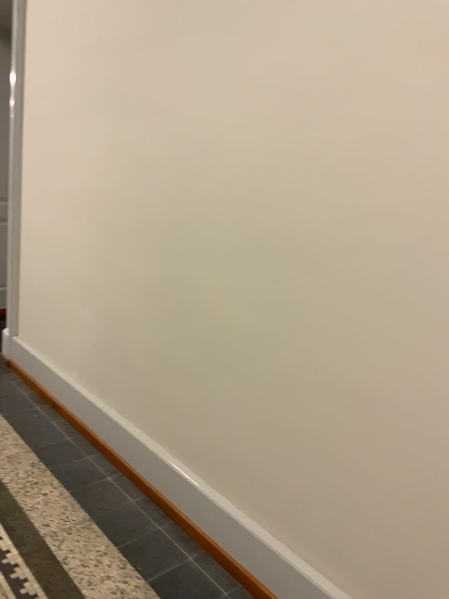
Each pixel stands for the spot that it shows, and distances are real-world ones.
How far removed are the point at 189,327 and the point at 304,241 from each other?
2.19ft

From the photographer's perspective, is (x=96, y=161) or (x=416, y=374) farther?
(x=96, y=161)

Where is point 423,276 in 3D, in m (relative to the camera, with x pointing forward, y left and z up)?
(1.26, -0.51, 0.04)

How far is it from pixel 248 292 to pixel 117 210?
93cm

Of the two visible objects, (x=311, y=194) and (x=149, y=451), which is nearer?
(x=311, y=194)

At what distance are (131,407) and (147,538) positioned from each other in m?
0.62

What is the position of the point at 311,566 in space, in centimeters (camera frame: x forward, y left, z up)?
(160, -28, -88)

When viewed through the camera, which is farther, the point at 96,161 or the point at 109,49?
the point at 96,161

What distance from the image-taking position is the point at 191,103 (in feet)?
6.20

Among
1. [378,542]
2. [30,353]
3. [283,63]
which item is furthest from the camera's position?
[30,353]

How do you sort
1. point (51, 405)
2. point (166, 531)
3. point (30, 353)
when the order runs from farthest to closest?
point (30, 353) → point (51, 405) → point (166, 531)

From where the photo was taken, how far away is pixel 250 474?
1.79 metres

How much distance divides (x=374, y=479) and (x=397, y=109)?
3.33 feet

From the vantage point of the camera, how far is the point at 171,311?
6.83 feet

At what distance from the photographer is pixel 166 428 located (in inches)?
85.4

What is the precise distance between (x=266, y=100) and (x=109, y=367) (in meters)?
1.51

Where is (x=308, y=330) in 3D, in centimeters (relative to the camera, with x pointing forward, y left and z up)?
(155, -27, -12)

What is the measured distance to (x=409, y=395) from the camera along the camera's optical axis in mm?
1317

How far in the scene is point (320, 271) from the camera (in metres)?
1.51

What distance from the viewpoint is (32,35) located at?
293 cm

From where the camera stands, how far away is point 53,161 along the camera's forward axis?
2.82m

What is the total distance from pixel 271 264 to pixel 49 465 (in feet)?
4.81

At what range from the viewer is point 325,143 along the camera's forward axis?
146 cm
